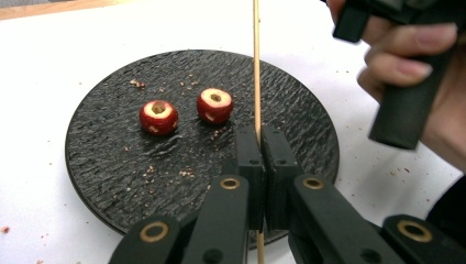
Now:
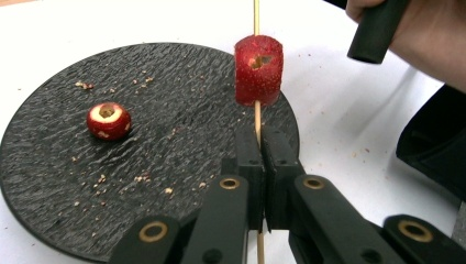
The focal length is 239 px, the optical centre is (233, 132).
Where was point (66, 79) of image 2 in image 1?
[122, 77]
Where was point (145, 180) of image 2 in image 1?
[189, 176]
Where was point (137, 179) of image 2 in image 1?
[182, 174]
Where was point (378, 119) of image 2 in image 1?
hidden
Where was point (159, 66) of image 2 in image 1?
[205, 71]
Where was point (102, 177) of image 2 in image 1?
[151, 168]
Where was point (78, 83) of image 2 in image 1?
[132, 81]
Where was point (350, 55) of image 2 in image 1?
moved
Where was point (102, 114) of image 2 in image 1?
[154, 111]
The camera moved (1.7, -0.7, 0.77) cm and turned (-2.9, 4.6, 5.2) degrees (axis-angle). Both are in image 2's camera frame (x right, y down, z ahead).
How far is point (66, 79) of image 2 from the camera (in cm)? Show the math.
Match in image 1: (122, 77)
Lens distortion: small
Corrected for the turn = (122, 77) rotated by (2.9, -4.6, -5.2) degrees = (91, 73)
Parallax in x = 91 − 66 = 25 px
Pixels from centre = 91 − 233 = -142 px
Depth = (focal length × move right − pixels from centre × move ahead) / parallax = (239 × 1.7 − (-142) × 0.77) / 25 = (406.3 − (-109.34)) / 25 = 515.64 / 25 = 20.6 cm
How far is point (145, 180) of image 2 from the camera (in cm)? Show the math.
Match in image 1: (189, 176)
Lens distortion: small
Corrected for the turn = (189, 176) rotated by (2.9, -4.6, -5.2) degrees = (173, 169)
Parallax in x = 173 − 145 = 28 px
Pixels from centre = 173 − 233 = -60 px
Depth = (focal length × move right − pixels from centre × move ahead) / parallax = (239 × 1.7 − (-60) × 0.77) / 28 = (406.3 − (-46.2)) / 28 = 452.5 / 28 = 16.2 cm
